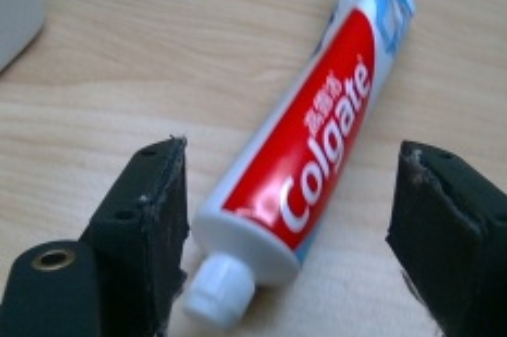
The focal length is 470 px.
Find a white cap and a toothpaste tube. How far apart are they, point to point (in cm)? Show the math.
White cap: pixel (218, 296), depth ≈ 13.2 cm
Toothpaste tube: pixel (257, 218), depth ≈ 13.5 cm
Gap across the image ≈ 2.4 cm
Depth gap = 13.5 - 13.2 = 0.3 cm
Distance = √(gap across the image² + depth gap²) = √(2.4² + 0.3²) = 2.4 cm
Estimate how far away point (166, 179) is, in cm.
8.8
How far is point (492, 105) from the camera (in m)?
0.23
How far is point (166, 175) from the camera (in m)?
0.09
